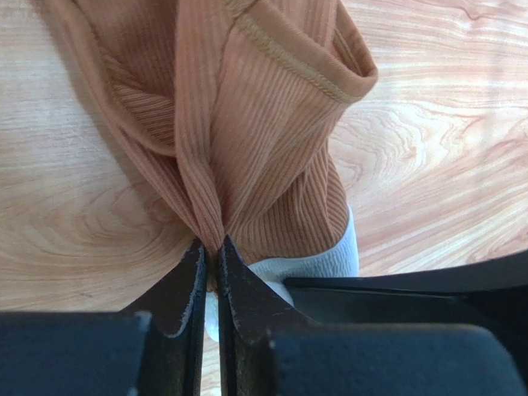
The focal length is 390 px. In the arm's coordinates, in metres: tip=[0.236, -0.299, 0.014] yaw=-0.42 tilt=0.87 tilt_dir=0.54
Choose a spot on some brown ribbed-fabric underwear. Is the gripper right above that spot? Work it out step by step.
Brown ribbed-fabric underwear: pixel (223, 59)
Spot straight below the gripper: (202, 239)
Gap right in the picture ≈ -0.006 m, ignoring height (the point only appears right of the landing spot because of the viewpoint)
Gap up in the picture ≈ 0.065 m
Picture right, in the arm's axes = (cos(yaw), sin(yaw)) = (cos(-0.42), sin(-0.42)) = (0.913, -0.408)
Picture up, in the arm's axes = (-sin(yaw), cos(yaw)) = (0.408, 0.913)
Move = gap right · picture right + gap up · picture up = -0.006 · (0.913, -0.408) + 0.065 · (0.408, 0.913) = (0.021, 0.062) m
Target = tip + move = (0.236, -0.299) + (0.021, 0.062) = (0.257, -0.237) m
Length of the move = √(0.021² + 0.062²) = 0.065 m
Lined up (within 0.02 m)? 0.065 ≥ 0.02, so no
